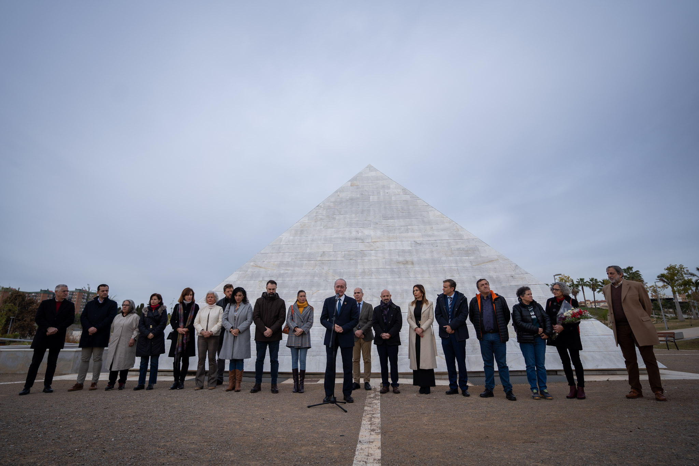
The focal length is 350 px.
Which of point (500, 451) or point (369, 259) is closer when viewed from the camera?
point (500, 451)

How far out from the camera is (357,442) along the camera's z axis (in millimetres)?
3014

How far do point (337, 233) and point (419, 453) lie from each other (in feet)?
26.8

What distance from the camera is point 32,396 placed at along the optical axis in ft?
17.1

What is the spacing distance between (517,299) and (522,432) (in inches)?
224

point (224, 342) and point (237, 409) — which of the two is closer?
point (237, 409)

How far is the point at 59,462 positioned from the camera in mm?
2473

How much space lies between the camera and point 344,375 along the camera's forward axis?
16.2ft

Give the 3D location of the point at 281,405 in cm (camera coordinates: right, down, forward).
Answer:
(-91, 231, 465)

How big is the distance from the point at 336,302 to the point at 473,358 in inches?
163

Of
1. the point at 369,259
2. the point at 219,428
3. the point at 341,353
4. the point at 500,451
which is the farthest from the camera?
the point at 369,259

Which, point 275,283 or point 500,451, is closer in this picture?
point 500,451

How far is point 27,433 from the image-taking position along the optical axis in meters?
3.15

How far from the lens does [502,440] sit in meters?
3.05

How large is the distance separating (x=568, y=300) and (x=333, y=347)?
3740mm

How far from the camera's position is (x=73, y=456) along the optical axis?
2.60 m

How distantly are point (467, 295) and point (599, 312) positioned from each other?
53.0 m

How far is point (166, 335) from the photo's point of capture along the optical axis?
28.3 ft

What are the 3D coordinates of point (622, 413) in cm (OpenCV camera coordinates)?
(306, 202, 389)

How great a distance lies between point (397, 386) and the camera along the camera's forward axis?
19.0 ft

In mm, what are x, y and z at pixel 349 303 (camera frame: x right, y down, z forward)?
(3, 1047, 5176)

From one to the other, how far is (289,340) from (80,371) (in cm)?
364

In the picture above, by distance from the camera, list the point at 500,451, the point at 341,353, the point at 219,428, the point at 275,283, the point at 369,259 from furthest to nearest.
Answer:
the point at 369,259
the point at 275,283
the point at 341,353
the point at 219,428
the point at 500,451
